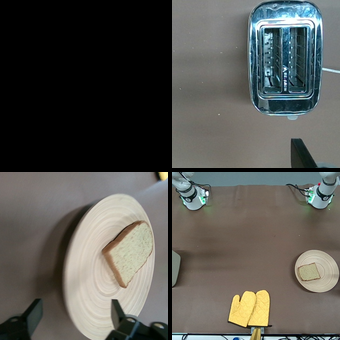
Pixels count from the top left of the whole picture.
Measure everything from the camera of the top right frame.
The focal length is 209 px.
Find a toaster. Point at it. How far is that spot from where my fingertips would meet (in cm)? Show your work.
Where the fingertips would meet: at (229, 142), depth ≈ 16.4 cm
Toaster: at (285, 63), depth ≈ 44.5 cm
Forward = object depth − fingertip depth = 44.5 − 16.4 = 28.1 cm
Right of the fingertips ≈ 10.0 cm
Down from the fingertips ≈ -6.7 cm
Straight-line distance = √(forward² + right² + down²) = √(28.1² + 10.0² + (-6.7)²) = 30.6 cm
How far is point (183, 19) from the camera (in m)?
0.611
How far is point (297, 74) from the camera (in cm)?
55.2
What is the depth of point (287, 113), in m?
0.456
